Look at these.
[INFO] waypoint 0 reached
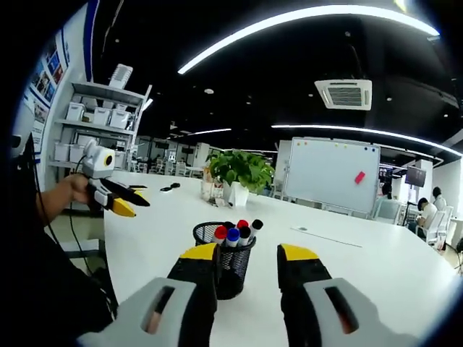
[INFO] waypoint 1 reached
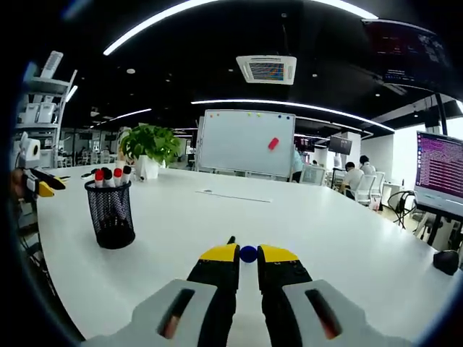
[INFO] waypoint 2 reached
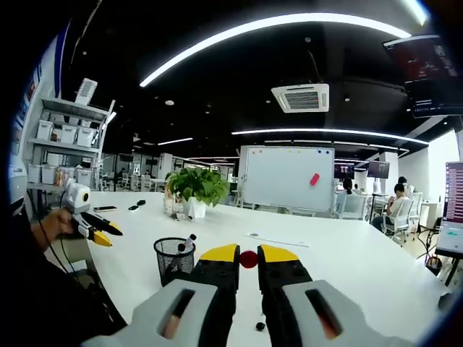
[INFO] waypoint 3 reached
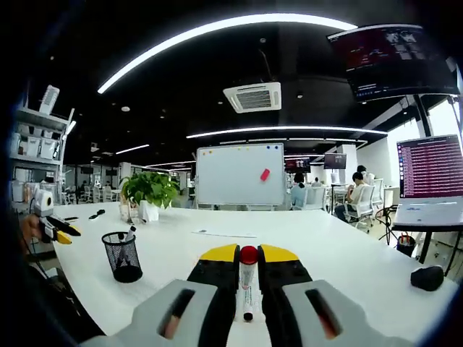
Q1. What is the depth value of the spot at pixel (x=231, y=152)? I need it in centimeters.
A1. 152.4 centimeters

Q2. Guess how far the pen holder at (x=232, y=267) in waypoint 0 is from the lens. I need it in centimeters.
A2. 16.8 centimeters

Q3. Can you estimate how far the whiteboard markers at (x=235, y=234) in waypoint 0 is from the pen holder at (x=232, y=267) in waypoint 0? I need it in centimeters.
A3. 5.4 centimeters

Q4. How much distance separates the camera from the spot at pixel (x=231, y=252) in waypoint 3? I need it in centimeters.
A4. 9.0 centimeters

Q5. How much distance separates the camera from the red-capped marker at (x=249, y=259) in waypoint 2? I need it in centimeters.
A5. 10.1 centimeters

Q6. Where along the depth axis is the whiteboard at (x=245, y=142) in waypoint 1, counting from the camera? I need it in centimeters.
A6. 140.7 centimeters

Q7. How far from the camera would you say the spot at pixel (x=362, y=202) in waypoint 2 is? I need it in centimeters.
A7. 205.0 centimeters

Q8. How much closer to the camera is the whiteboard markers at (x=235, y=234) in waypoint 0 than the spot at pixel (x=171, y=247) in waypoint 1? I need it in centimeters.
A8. 4.9 centimeters

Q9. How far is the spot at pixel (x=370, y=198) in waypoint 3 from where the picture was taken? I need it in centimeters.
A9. 218.2 centimeters

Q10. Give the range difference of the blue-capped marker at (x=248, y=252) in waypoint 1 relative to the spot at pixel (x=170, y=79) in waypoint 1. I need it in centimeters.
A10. -266.8 centimeters

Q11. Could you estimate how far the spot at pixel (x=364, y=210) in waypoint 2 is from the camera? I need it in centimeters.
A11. 204.3 centimeters

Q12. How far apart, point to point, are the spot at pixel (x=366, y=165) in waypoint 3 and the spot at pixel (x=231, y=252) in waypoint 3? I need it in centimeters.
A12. 641.8 centimeters

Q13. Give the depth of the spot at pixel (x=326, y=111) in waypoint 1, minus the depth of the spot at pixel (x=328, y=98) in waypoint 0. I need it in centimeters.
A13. 157.4 centimeters

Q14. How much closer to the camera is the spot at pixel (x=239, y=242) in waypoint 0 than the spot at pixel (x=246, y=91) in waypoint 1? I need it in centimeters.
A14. 336.4 centimeters

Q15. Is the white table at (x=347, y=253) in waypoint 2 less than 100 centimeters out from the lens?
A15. yes

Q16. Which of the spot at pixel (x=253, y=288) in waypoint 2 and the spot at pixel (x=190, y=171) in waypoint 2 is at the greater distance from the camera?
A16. the spot at pixel (x=190, y=171) in waypoint 2

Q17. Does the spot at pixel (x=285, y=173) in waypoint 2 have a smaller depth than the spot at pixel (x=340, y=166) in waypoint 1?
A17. yes

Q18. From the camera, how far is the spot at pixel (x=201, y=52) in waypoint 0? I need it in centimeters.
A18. 167.1 centimeters

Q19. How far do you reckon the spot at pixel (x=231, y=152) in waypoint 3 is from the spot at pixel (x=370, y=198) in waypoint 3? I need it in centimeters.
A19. 276.1 centimeters

